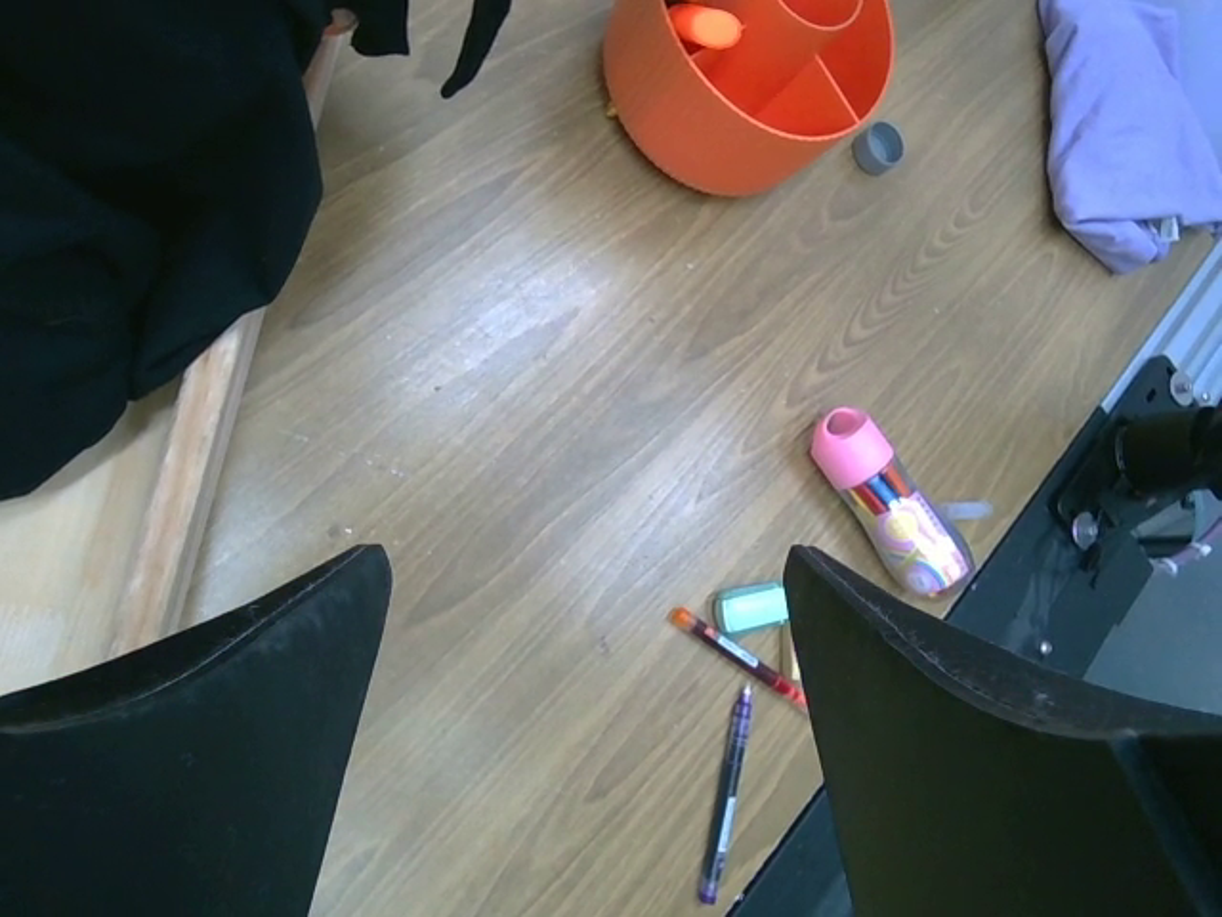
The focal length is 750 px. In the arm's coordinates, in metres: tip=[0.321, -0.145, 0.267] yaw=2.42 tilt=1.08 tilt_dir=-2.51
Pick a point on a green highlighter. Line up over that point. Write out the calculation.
Green highlighter: pixel (745, 610)
Spot straight below the gripper: (415, 580)
Offset right in the picture ≈ 0.185 m
Offset up in the picture ≈ -0.015 m
Picture right, in the arm's axes = (cos(yaw), sin(yaw)) = (cos(2.42), sin(2.42)) = (-0.751, 0.661)
Picture up, in the arm's axes = (-sin(yaw), cos(yaw)) = (-0.661, -0.751)
Move = offset right × picture right + offset up × picture up = 0.185 × (-0.751, 0.661) + (-0.015) × (-0.661, -0.751) = (-0.129, 0.134) m
Target = tip + move = (0.321, -0.145) + (-0.129, 0.134) = (0.192, -0.011) m
Distance to move = √((-0.129)² + 0.134²) = 0.186 m
Already lined up (within 0.02 m)? 0.186 ≥ 0.02, so no
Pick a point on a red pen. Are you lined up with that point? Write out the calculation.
Red pen: pixel (680, 616)
Spot straight below the gripper: (415, 580)
Offset right in the picture ≈ 0.148 m
Offset up in the picture ≈ -0.018 m
Picture right, in the arm's axes = (cos(yaw), sin(yaw)) = (cos(2.42), sin(2.42)) = (-0.751, 0.661)
Picture up, in the arm's axes = (-sin(yaw), cos(yaw)) = (-0.661, -0.751)
Move = offset right × picture right + offset up × picture up = 0.148 × (-0.751, 0.661) + (-0.018) × (-0.661, -0.751) = (-0.099, 0.111) m
Target = tip + move = (0.321, -0.145) + (-0.099, 0.111) = (0.222, -0.034) m
Distance to move = √((-0.099)² + 0.111²) = 0.149 m
Lined up (within 0.02 m)? 0.149 ≥ 0.02, so no
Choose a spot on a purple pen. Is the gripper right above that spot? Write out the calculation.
Purple pen: pixel (739, 721)
Spot straight below the gripper: (415, 580)
Offset right in the picture ≈ 0.186 m
Offset up in the picture ≈ -0.079 m
Picture right, in the arm's axes = (cos(yaw), sin(yaw)) = (cos(2.42), sin(2.42)) = (-0.751, 0.661)
Picture up, in the arm's axes = (-sin(yaw), cos(yaw)) = (-0.661, -0.751)
Move = offset right × picture right + offset up × picture up = 0.186 × (-0.751, 0.661) + (-0.079) × (-0.661, -0.751) = (-0.087, 0.182) m
Target = tip + move = (0.321, -0.145) + (-0.087, 0.182) = (0.234, 0.037) m
Distance to move = √((-0.087)² + 0.182²) = 0.202 m
Lined up (within 0.02 m)? 0.202 ≥ 0.02, so no
